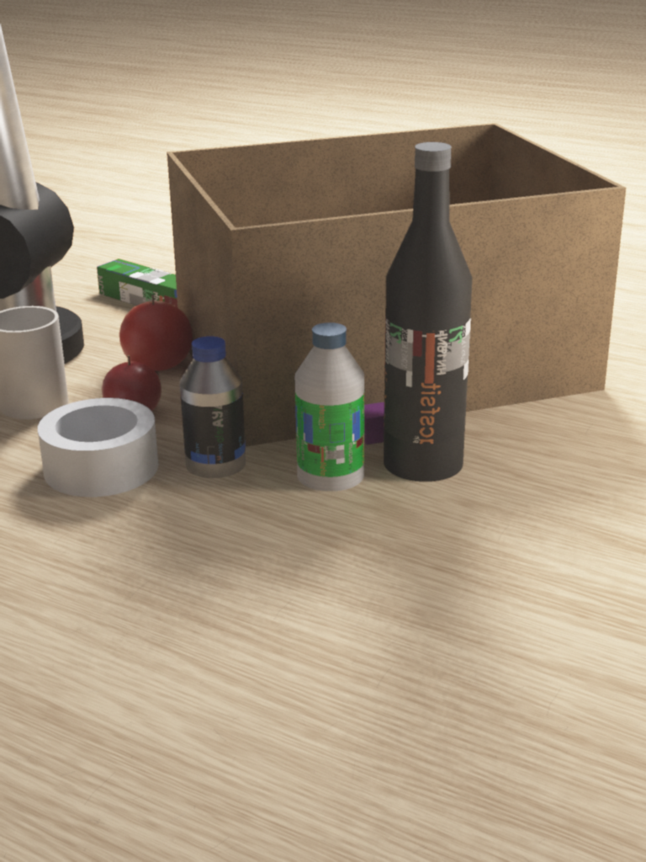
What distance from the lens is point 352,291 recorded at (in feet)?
3.677

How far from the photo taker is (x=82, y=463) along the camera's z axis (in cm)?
106.0

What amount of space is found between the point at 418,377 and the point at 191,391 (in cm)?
20.5

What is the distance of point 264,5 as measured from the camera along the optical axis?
393.3cm

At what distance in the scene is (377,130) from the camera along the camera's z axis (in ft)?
7.661

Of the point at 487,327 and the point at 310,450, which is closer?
the point at 310,450

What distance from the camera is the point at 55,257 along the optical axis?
1.318 metres

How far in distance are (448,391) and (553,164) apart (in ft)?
1.215

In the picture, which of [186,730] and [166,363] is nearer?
[186,730]

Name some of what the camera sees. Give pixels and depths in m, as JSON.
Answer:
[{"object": "mug", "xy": [31, 363], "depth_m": 1.191}]

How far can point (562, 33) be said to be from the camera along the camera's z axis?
3356 millimetres

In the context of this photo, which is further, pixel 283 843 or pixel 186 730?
pixel 186 730

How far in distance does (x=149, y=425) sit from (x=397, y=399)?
23.1 centimetres

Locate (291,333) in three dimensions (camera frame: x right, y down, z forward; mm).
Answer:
(-30, -92, 1120)

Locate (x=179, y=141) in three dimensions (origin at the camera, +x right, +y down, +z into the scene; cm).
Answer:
(-27.6, -55.8, 227.4)

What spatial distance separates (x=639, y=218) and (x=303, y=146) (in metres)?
0.677

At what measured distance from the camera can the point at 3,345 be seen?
1183mm

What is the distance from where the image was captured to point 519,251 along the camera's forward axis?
1157mm
